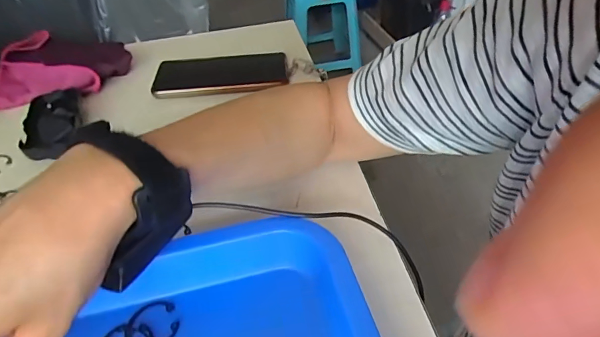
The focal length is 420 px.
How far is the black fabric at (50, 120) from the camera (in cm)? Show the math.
Opposite edges: (53, 91), (53, 159)
Physical size across the view ≈ 7.4 cm
Apparent size = 159 - 91 = 68 px
Distance = focal length · physical size / apparent size = 420 · 7.4 / 68 = 45.7 cm
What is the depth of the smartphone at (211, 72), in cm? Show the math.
Opposite edges: (153, 80), (287, 70)
Physical size across the view ≈ 16.9 cm
Apparent size = √((287 - 153)² + (80 - 70)²) = 134 px
Distance = focal length · physical size / apparent size = 420 · 16.9 / 134 = 53.0 cm
